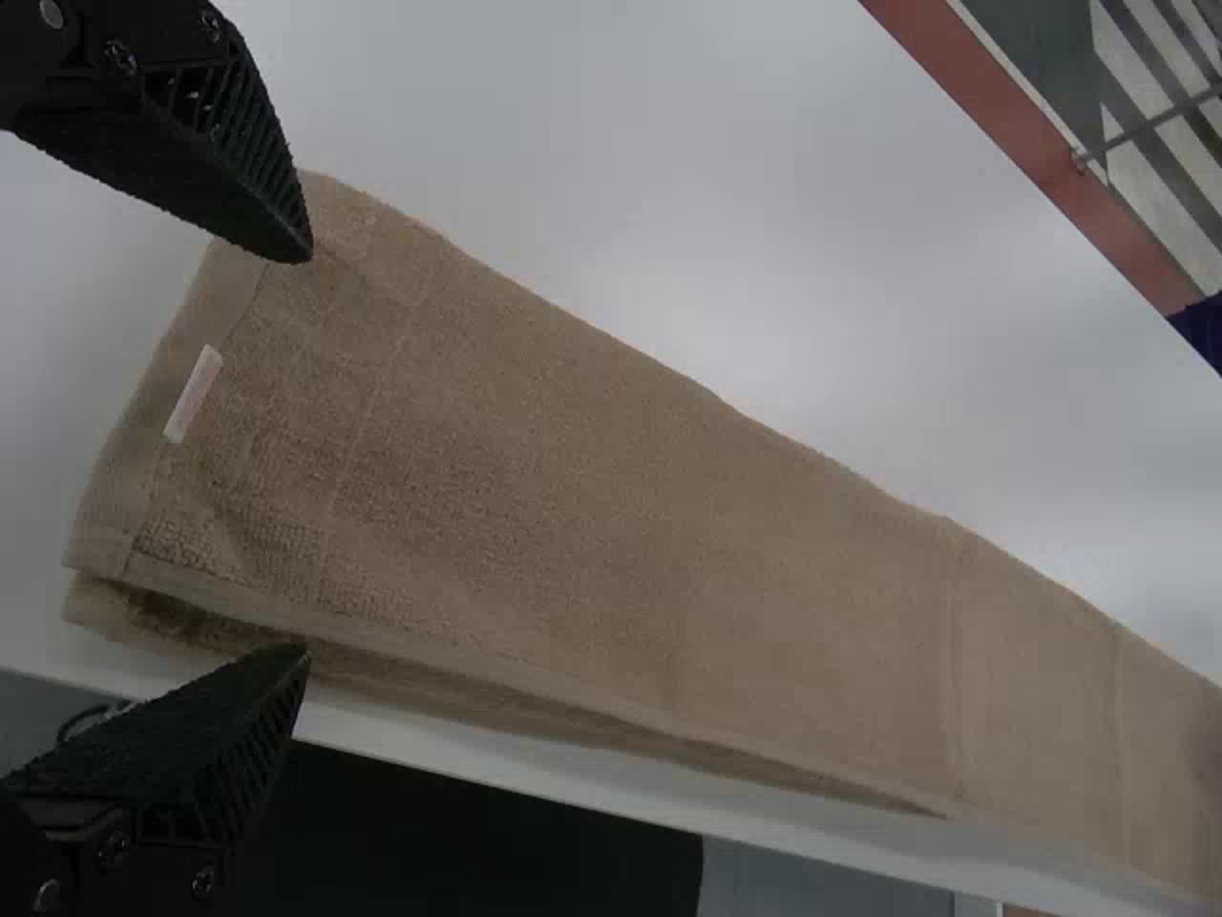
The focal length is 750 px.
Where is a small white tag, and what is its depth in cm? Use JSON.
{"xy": [210, 362], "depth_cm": 22.5}
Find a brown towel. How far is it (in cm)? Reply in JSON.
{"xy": [516, 526], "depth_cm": 27.5}
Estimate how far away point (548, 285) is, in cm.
33.6
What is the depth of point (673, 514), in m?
0.321
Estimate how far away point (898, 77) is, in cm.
58.6
